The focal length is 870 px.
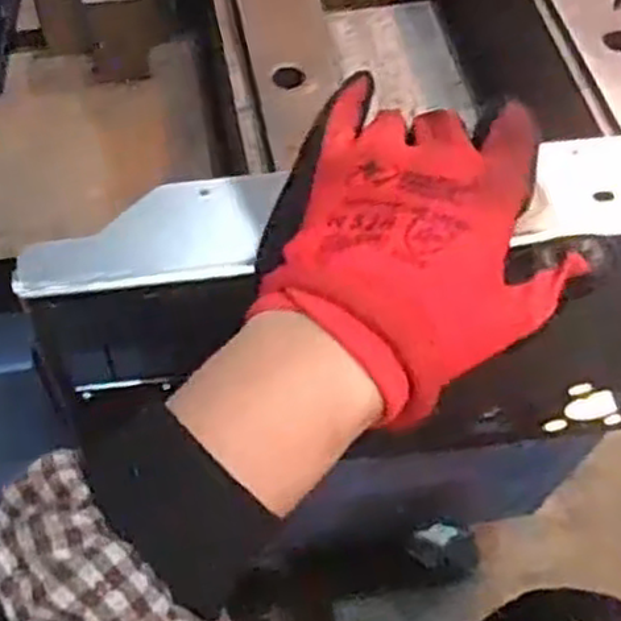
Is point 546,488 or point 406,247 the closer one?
point 406,247

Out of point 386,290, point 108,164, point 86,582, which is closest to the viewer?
point 86,582

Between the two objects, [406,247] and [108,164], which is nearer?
[406,247]

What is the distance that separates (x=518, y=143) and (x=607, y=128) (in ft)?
0.210

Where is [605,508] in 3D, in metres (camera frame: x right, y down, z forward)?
(0.375, 0.249, 1.219)

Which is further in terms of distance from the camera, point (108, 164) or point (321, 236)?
point (108, 164)

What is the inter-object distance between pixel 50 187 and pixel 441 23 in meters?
0.244

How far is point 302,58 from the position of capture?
383 mm

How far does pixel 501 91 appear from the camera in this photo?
48.0cm

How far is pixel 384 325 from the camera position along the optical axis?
283mm

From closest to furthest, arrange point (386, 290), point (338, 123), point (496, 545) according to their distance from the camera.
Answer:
point (386, 290) < point (338, 123) < point (496, 545)

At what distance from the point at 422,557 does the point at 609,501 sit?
0.285 metres

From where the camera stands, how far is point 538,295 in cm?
31.9

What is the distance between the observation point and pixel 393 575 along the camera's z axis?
1104mm

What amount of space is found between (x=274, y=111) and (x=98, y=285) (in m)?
0.112

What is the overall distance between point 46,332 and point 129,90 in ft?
0.501

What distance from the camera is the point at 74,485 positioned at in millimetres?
260

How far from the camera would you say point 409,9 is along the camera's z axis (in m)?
0.512

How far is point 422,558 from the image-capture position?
110.2 centimetres

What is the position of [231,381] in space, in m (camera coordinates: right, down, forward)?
(-0.026, 0.023, 0.284)

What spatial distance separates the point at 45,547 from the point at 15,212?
248 mm

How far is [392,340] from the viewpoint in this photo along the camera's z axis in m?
0.283

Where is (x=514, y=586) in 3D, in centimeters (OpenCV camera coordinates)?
(24.4, 33.1, 115.0)
